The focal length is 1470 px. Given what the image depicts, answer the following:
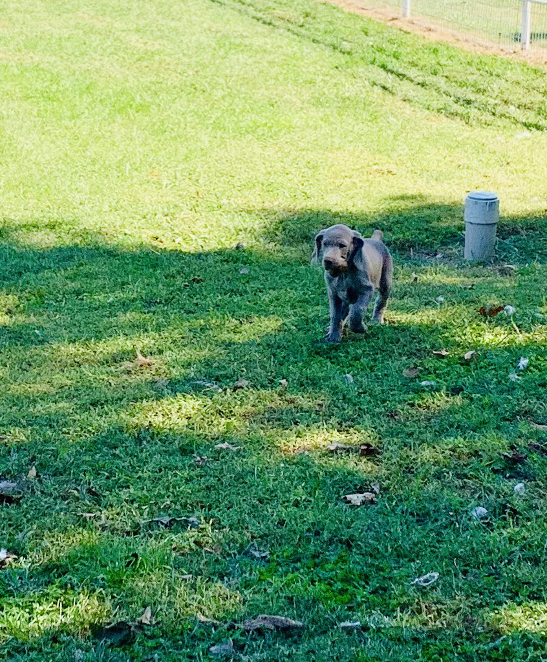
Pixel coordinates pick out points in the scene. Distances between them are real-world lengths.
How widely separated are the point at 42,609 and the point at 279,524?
881 millimetres

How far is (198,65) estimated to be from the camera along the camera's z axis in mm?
14606

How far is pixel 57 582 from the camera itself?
4.25m

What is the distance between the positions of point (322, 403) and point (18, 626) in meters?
1.99

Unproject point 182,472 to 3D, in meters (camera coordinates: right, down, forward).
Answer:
(-0.31, 0.49, 5.06)

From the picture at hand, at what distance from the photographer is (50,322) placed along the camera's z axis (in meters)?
6.75

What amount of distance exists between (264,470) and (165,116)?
729 centimetres

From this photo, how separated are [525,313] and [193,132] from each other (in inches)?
199

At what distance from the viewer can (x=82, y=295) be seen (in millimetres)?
7175

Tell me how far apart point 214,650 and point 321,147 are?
7.22m

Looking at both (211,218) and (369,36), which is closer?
(211,218)

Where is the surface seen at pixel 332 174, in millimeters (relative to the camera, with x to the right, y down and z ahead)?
(395, -1043, 9823)

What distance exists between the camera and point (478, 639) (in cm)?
392

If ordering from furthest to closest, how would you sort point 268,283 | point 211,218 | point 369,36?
point 369,36 → point 211,218 → point 268,283

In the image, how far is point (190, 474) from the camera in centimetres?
504

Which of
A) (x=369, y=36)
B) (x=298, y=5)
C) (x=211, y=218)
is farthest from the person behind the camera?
(x=298, y=5)

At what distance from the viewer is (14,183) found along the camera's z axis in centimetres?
953

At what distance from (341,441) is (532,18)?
13473mm

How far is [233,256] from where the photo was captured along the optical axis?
785 cm

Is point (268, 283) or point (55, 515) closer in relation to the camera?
point (55, 515)

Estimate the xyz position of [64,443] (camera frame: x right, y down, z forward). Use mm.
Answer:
(-752, 407, 5301)

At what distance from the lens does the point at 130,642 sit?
395 centimetres
